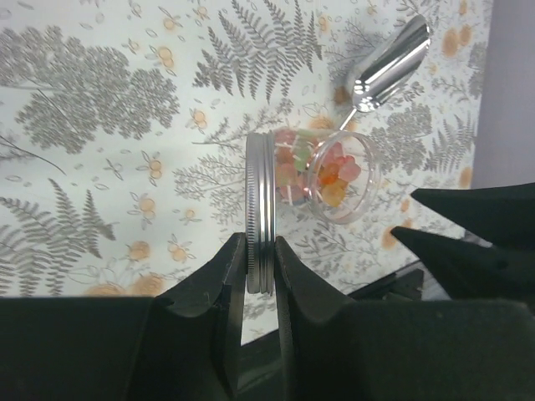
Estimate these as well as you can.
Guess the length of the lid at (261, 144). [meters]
0.070 m

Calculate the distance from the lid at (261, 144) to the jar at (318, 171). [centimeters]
18.3 cm

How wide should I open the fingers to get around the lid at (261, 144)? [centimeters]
1.2 cm

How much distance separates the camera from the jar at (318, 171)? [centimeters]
31.9 cm

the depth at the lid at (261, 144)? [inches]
5.7 in

